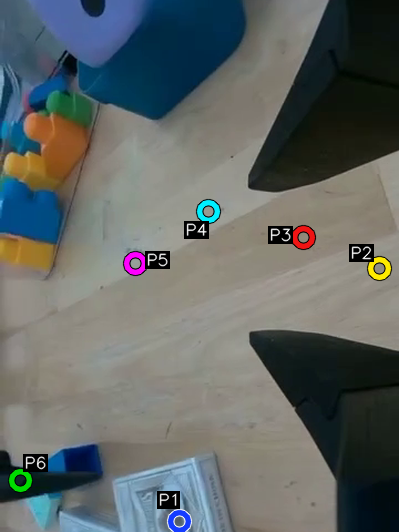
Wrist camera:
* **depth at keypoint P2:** 17.4 cm
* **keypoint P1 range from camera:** 20.5 cm
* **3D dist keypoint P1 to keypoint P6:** 9.7 cm
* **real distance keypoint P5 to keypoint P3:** 16.0 cm
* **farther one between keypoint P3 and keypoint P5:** keypoint P5
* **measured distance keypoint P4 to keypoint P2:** 12.8 cm
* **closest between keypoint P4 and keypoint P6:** keypoint P6
